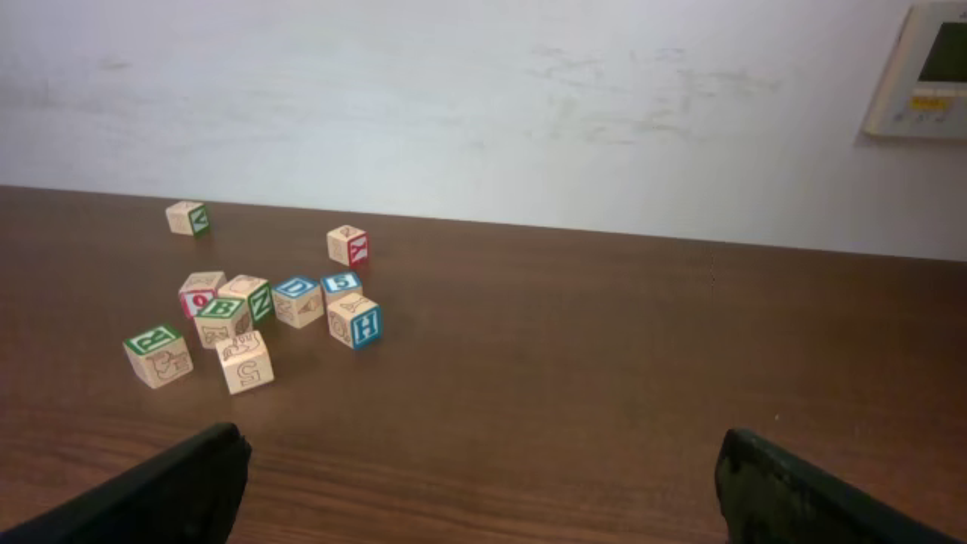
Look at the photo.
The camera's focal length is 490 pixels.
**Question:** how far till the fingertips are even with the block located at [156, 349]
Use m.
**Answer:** Close to 0.22 m.

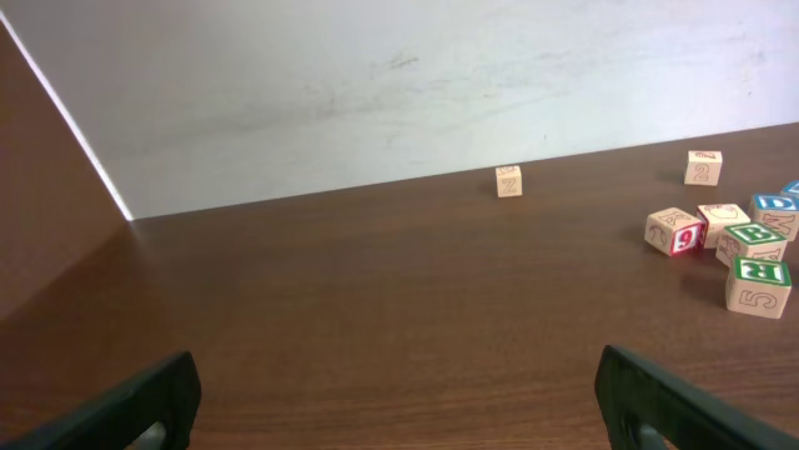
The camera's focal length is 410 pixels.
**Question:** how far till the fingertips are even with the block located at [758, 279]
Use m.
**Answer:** Close to 0.17 m.

